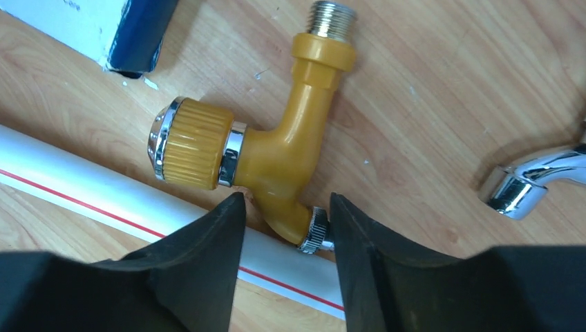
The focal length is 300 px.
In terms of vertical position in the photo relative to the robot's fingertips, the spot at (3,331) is further down.
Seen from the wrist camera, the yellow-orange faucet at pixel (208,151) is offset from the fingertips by 3 cm left.
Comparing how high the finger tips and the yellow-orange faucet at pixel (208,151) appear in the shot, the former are lower.
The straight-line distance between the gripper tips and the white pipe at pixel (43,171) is 11 cm.
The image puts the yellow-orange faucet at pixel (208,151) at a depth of 12 cm.
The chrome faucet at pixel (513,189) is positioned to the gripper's right.
